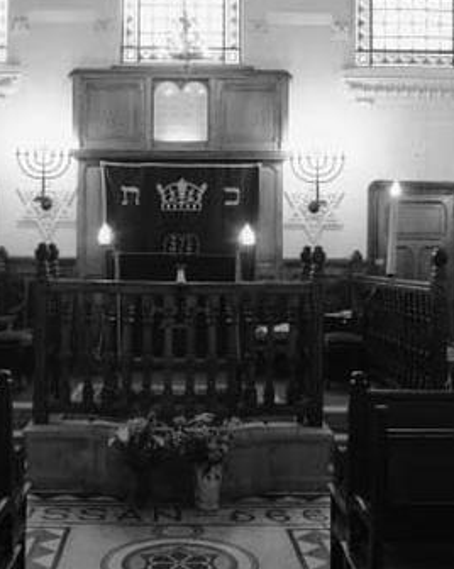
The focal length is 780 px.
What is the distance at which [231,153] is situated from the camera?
10.3m

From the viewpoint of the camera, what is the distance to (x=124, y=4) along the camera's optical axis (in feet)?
35.0

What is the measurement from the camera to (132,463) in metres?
5.18

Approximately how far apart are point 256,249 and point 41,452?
5.29 m

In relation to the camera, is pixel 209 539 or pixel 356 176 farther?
pixel 356 176

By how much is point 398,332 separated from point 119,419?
2853 mm

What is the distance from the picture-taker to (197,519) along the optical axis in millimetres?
5127

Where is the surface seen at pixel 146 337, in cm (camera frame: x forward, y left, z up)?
(568, 58, -38)

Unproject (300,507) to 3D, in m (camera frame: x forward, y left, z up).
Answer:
(5.45, -0.50, -1.51)

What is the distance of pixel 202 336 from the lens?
8600 mm

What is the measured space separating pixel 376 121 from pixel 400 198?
3.63 ft

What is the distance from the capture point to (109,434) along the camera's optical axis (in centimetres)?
564

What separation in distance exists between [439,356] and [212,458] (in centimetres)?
219

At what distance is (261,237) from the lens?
1044cm

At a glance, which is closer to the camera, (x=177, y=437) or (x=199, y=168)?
(x=177, y=437)

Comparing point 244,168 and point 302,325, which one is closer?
point 302,325

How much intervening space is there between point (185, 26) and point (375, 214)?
13.3 feet

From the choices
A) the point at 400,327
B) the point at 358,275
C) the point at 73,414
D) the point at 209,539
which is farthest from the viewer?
the point at 358,275

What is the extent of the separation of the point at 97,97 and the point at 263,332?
4.55m

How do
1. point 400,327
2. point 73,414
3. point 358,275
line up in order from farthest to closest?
point 358,275 > point 400,327 > point 73,414

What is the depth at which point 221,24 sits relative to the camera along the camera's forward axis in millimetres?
10820

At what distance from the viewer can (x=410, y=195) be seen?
10.7 metres

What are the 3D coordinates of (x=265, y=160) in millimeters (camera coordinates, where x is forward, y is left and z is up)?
(10318, -499, 1642)
